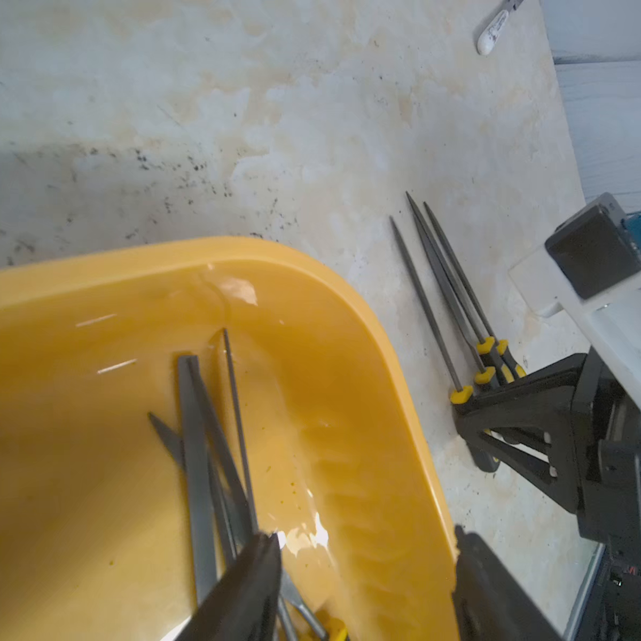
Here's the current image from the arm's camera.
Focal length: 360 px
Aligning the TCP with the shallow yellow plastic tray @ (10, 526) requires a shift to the left.
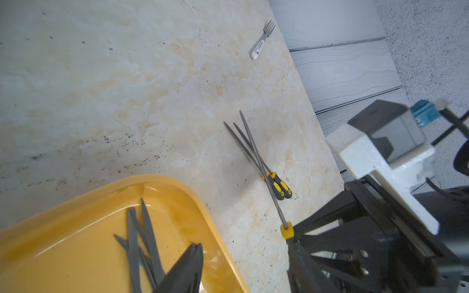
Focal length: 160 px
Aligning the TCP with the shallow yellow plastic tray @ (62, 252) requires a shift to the left.
